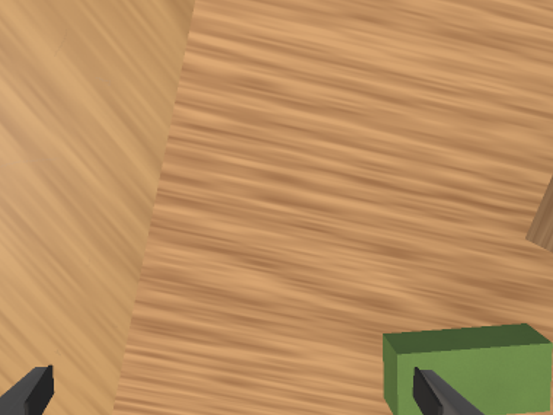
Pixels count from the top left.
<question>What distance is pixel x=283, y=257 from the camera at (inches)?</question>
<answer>9.5</answer>
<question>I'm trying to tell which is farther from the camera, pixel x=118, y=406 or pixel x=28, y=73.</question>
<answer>pixel x=118, y=406</answer>
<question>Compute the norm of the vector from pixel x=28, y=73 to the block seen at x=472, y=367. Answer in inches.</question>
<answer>8.4</answer>
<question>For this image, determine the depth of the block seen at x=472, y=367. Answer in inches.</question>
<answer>9.5</answer>
